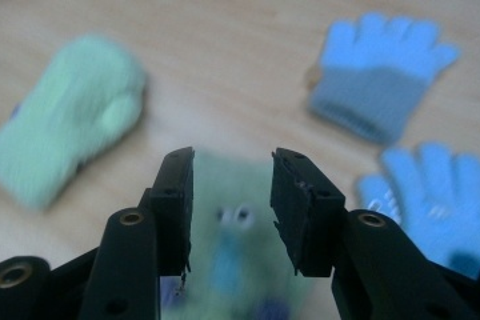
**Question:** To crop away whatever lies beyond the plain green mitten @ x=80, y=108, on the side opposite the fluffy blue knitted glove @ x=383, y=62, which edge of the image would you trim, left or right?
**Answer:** left

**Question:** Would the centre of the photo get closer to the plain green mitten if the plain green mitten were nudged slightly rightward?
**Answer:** yes

